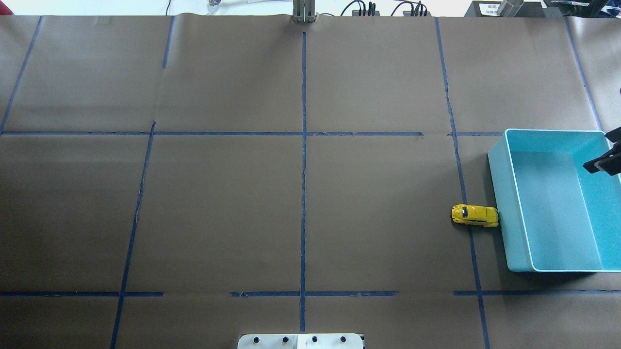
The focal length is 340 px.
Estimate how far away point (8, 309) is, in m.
0.734
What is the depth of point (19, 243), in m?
0.788
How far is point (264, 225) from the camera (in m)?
0.813
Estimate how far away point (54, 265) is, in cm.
76.9
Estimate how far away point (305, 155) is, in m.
0.875
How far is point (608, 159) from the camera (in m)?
0.552
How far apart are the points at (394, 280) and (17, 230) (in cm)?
88.4
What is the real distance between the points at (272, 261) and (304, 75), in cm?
52.2
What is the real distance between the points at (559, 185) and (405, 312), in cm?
50.4
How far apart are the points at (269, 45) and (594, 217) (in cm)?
95.3
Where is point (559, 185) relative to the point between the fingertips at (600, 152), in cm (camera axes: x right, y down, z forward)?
8.2, 6.7, 21.7
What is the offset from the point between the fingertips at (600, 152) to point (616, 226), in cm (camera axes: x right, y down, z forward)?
14.8, 15.6, 13.1
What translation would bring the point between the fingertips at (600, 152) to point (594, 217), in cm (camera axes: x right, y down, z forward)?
14.3, 14.3, 18.7
